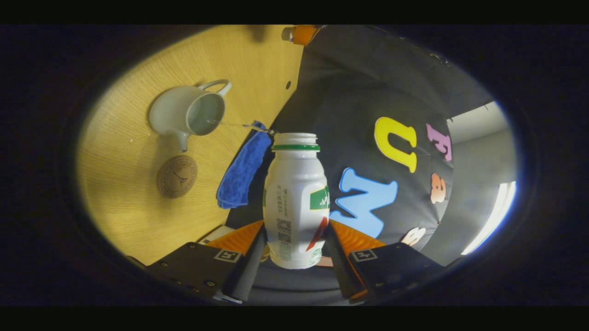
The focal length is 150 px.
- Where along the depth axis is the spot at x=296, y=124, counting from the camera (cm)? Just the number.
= 57.6
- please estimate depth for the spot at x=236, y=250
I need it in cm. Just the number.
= 8.6
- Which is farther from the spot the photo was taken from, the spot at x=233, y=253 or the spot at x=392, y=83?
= spot at x=392, y=83
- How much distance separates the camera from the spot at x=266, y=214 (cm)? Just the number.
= 12.0
